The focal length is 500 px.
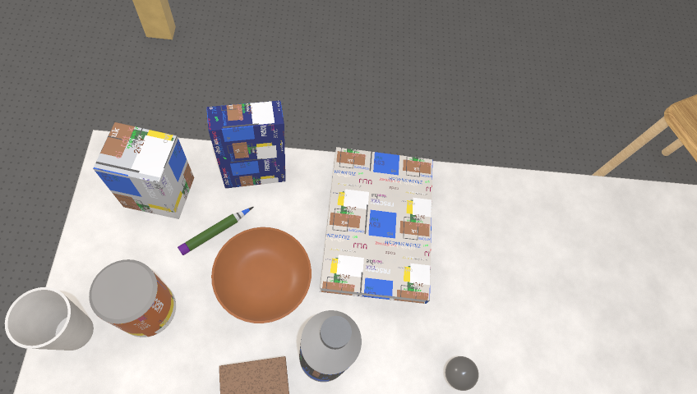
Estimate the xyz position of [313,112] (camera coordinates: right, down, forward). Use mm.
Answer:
(-123, -296, 1746)

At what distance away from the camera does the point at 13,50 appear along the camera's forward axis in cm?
172.4

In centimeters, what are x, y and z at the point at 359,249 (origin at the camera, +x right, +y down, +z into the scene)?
(1.6, 7.5, 70.4)

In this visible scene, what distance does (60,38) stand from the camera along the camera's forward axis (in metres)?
1.765

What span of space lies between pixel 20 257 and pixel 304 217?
113.9 cm

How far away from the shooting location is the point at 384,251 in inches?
27.83

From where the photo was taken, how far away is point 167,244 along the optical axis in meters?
0.702

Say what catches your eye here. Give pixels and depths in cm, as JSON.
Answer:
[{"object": "cup", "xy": [47, 321], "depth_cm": 61.6}, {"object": "can", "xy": [132, 298], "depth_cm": 56.1}, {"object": "marker", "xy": [212, 231], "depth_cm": 70.1}, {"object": "ball", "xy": [462, 373], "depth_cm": 63.1}]

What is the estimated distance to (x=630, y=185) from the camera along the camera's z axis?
82.2cm

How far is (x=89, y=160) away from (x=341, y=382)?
0.489 meters

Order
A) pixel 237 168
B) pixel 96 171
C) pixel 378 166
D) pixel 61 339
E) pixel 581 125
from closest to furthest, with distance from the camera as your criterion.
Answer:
pixel 61 339 < pixel 96 171 < pixel 237 168 < pixel 378 166 < pixel 581 125

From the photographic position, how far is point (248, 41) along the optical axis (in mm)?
1844

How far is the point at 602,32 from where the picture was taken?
6.728 feet

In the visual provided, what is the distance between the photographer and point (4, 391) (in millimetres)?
1299

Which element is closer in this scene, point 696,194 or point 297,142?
point 696,194

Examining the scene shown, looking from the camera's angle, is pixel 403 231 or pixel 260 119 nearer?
pixel 260 119

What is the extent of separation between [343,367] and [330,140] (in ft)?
4.091

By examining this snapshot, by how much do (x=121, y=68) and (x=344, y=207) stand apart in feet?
4.476
